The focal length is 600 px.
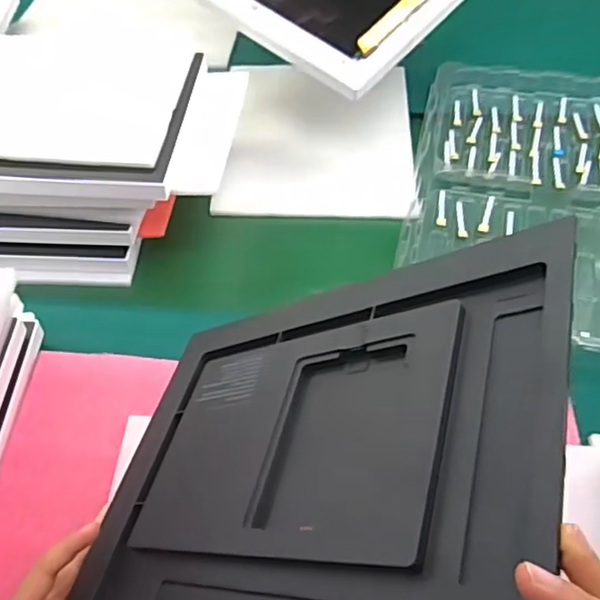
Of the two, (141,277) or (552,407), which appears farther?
(141,277)

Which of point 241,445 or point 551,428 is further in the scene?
point 241,445

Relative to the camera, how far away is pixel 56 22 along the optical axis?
1.06 meters

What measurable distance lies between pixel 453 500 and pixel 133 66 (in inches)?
32.05

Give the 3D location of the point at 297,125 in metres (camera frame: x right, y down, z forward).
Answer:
(-0.010, -0.219, 0.840)

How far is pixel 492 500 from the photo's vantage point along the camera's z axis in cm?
25.3

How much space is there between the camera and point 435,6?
2.484 ft

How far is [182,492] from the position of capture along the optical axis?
1.183ft

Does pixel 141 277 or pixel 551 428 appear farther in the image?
pixel 141 277

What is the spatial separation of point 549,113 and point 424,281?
23.75 inches

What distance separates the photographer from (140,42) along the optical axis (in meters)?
0.97

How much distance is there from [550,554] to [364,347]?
0.544 ft

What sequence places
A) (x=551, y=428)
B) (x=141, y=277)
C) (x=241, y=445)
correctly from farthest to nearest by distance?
1. (x=141, y=277)
2. (x=241, y=445)
3. (x=551, y=428)

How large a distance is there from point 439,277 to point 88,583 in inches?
11.45

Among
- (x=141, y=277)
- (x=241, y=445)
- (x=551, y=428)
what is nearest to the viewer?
(x=551, y=428)

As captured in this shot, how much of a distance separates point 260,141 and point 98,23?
446mm

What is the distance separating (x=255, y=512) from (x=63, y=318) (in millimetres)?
401

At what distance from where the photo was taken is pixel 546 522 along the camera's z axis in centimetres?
22.7

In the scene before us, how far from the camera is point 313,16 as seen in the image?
1.06 metres

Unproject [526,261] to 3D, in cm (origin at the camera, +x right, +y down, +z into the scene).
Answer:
(11.4, -1.5, 32.9)

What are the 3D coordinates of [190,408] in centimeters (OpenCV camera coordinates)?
(-8.1, 8.2, 42.1)

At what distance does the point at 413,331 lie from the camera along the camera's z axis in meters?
0.34

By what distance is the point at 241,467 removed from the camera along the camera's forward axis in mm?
348
